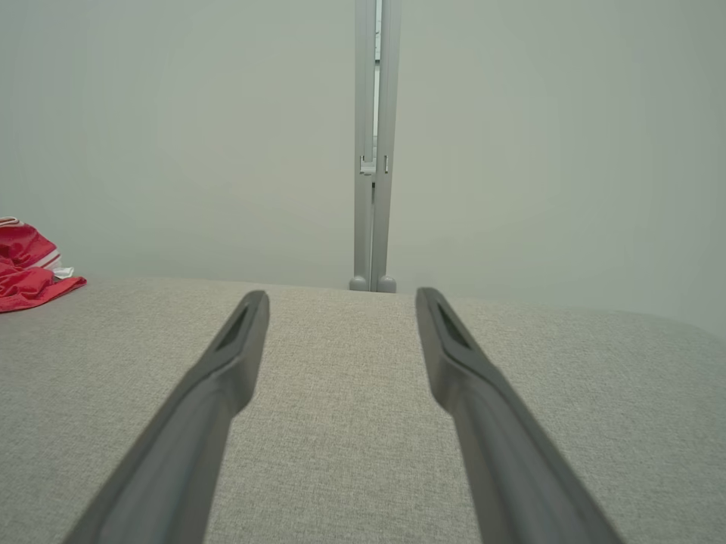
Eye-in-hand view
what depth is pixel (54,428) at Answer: 245 mm
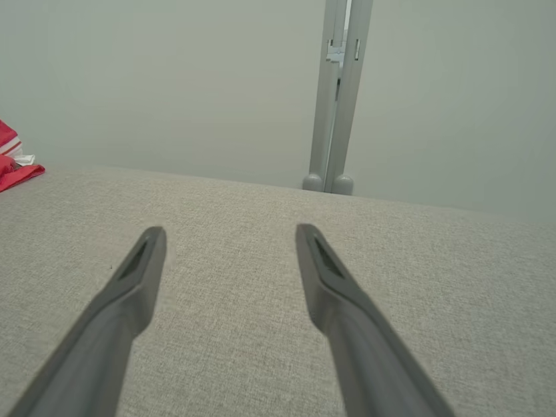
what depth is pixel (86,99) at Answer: 682 mm
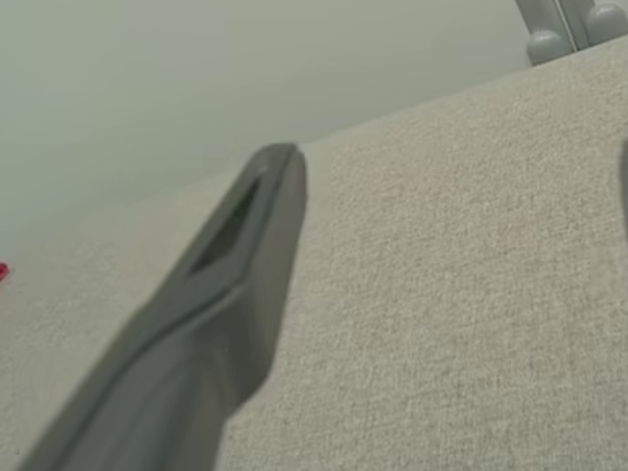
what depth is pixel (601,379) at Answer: 248 mm
